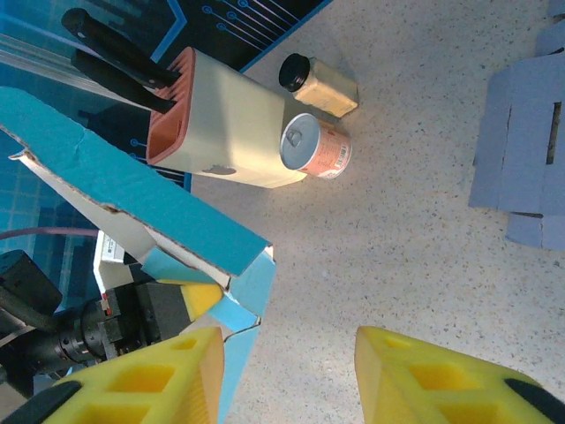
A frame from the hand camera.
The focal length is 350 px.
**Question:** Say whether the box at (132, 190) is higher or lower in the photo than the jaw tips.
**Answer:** higher

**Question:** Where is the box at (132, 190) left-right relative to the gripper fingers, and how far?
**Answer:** 2.1 in to the left

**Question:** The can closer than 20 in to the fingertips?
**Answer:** yes

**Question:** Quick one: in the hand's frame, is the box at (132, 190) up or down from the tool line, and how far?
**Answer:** 1.1 in up

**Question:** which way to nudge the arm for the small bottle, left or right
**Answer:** right

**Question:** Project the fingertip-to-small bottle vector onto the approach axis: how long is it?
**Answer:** 14.7 in

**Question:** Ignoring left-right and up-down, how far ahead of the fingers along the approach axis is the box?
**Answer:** 1.7 in

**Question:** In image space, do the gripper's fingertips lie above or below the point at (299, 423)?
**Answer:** above

